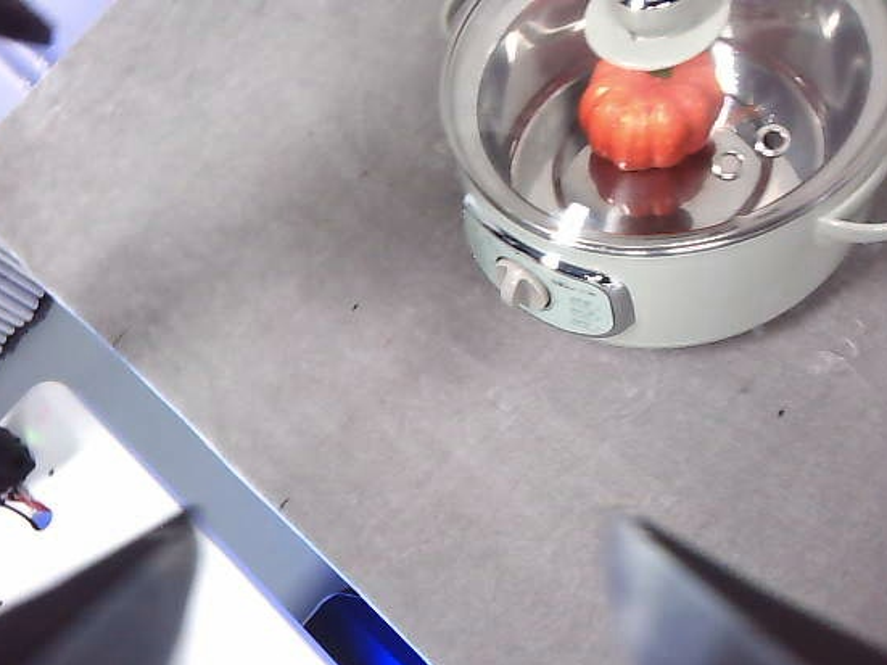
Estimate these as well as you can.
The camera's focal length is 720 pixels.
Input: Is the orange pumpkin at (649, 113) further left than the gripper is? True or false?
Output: False
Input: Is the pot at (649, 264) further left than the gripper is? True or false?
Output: False
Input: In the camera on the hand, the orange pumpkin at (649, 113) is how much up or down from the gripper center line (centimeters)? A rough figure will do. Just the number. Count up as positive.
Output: +7
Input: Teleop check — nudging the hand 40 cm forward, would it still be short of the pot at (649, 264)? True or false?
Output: False
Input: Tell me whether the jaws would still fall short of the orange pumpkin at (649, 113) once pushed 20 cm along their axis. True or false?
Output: True
